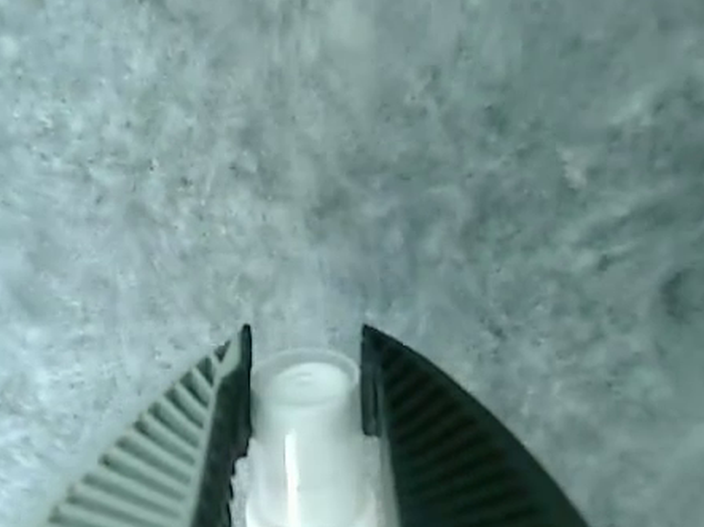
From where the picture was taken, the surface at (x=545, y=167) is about 167 millimeters away.
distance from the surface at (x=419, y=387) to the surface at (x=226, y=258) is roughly 73 millimeters
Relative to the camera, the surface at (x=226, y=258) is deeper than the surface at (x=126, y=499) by 82 millimeters.
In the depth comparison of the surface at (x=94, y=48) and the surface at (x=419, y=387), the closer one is the surface at (x=419, y=387).
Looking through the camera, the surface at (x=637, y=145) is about 165 millimeters away.
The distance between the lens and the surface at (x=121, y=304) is 177 millimeters.
